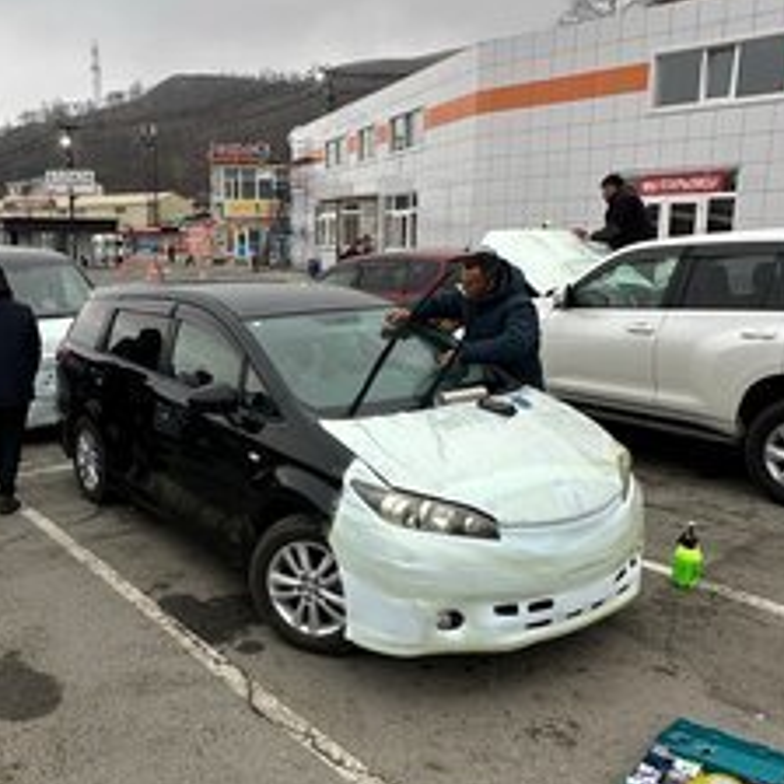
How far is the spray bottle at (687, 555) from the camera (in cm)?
405.1
